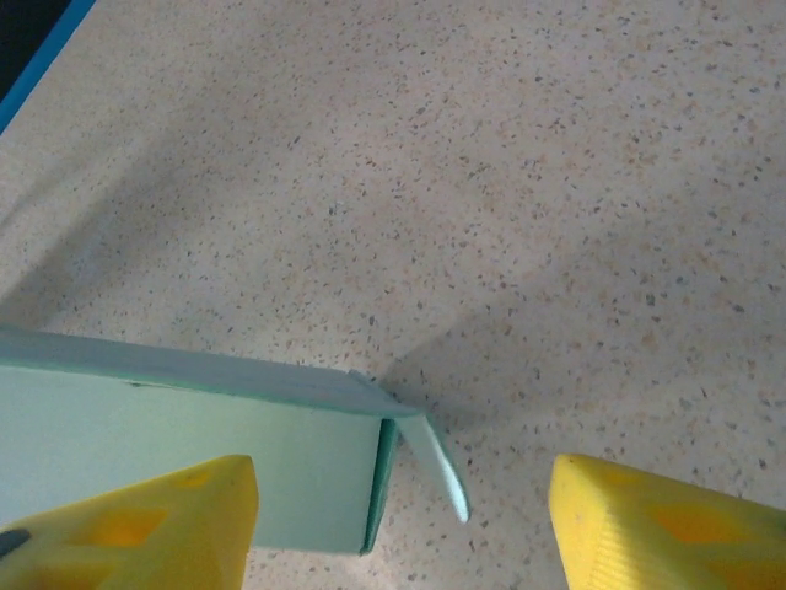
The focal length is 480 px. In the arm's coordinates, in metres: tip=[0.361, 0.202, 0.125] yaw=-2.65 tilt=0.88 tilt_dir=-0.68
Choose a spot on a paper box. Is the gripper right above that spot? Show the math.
Paper box: at (102, 417)
Where the gripper would land: (523, 471)
Offset right in the picture ~ -0.077 m
Offset up in the picture ~ 0.014 m
Picture right, in the arm's axes = (cos(yaw), sin(yaw)) = (cos(-2.65), sin(-2.65)) = (-0.882, -0.472)
Picture up, in the arm's axes = (-sin(yaw), cos(yaw)) = (0.472, -0.882)
Move = offset right * picture right + offset up * picture up = -0.077 * (-0.882, -0.472) + 0.014 * (0.472, -0.882) = (0.075, 0.024) m
Goal = tip + move = (0.361, 0.202) + (0.075, 0.024) = (0.436, 0.226) m
Distance to move = sqrt(0.075**2 + 0.024**2) = 0.079 m
Lined up (within 0.02 m)? 0.079 >= 0.02, so no
